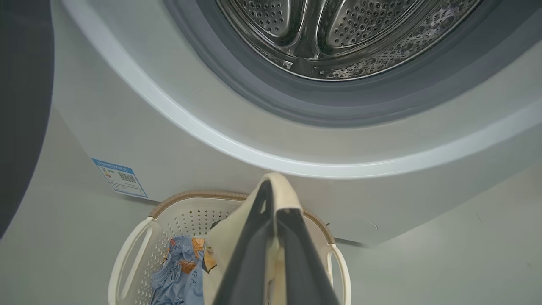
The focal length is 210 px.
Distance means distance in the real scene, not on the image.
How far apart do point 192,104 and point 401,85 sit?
0.240 meters

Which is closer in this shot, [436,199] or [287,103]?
[287,103]

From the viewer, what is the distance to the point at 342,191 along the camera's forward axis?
0.321m

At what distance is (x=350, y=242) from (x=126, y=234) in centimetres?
48.4

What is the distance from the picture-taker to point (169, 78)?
22.5 cm

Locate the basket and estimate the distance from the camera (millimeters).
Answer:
(131,250), 266 millimeters

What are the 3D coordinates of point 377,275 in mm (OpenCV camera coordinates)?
(238, 261, 466)

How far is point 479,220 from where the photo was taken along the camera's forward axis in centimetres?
66.3

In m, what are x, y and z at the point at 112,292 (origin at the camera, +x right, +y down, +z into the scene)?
(-0.175, 0.143, 0.216)

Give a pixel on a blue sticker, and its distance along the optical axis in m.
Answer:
(120, 178), 0.355 m

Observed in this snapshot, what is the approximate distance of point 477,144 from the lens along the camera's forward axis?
0.237m

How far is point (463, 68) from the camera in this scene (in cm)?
19.1

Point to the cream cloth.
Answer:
(220, 259)

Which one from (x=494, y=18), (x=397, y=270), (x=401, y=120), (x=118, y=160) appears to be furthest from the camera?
(x=397, y=270)

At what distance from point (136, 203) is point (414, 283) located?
0.652 meters

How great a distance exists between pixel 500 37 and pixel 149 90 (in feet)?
1.111

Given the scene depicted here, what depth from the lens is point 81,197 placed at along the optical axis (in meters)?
0.403

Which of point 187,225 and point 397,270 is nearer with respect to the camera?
point 187,225

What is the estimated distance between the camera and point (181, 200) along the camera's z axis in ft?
1.034

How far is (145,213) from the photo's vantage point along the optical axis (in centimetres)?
41.9
